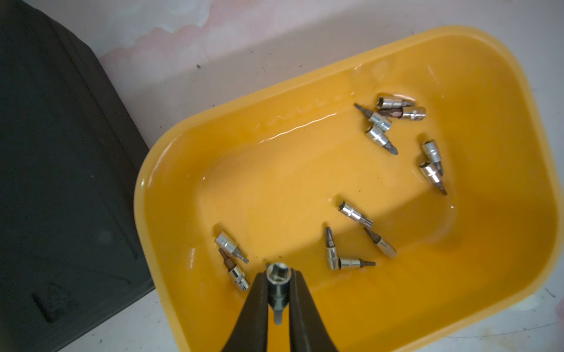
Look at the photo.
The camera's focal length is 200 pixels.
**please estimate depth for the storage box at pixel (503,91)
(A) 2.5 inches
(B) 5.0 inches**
B

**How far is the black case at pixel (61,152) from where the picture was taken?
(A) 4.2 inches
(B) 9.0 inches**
A

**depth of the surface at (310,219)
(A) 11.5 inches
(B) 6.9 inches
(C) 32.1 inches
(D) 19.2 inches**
B

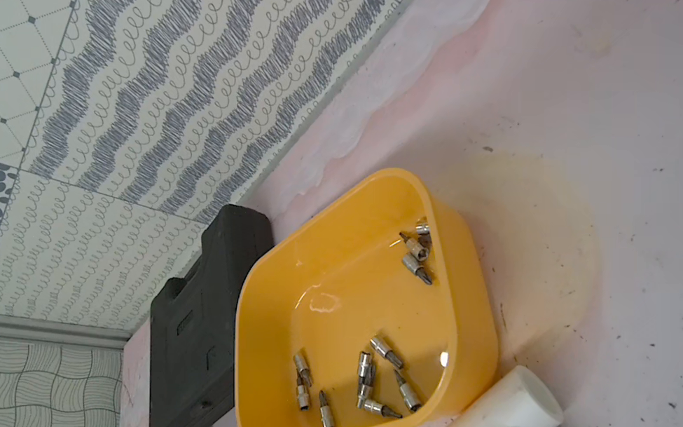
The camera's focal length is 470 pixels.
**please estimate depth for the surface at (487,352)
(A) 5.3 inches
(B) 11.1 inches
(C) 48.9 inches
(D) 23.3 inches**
B

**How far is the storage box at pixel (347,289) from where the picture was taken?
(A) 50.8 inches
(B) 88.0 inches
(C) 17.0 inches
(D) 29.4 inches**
C

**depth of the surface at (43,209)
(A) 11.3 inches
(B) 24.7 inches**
B

